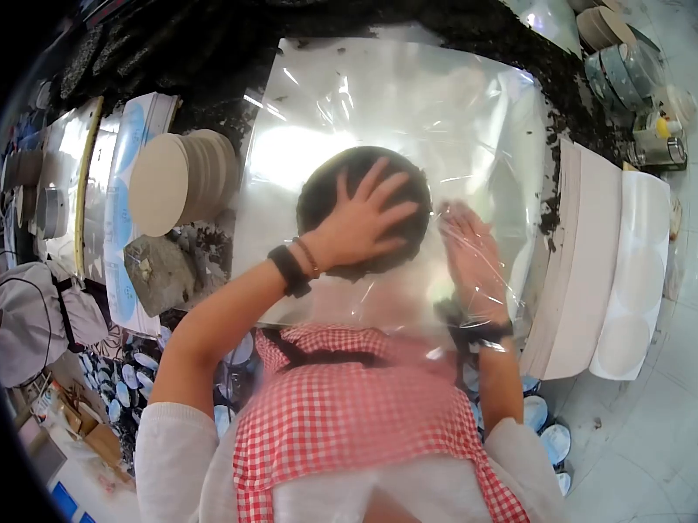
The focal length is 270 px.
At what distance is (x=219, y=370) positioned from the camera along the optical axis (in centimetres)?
80.5

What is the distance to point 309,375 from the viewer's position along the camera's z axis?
23.6cm

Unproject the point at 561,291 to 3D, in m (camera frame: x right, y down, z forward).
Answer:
(0.410, 0.058, 0.400)

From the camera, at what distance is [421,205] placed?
33.3 cm

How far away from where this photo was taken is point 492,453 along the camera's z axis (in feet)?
0.726

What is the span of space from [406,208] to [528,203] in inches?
10.56

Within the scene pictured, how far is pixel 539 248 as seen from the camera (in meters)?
0.412

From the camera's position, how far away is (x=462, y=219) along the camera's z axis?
37.1 centimetres

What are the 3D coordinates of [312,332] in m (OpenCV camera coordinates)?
(-0.058, 0.108, 0.400)

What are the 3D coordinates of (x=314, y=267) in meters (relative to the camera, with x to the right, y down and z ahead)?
(-0.041, 0.008, 0.316)

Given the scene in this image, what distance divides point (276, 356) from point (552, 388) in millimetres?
999

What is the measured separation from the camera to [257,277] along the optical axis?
295 millimetres

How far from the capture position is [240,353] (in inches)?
30.60

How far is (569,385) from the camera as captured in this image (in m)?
0.649
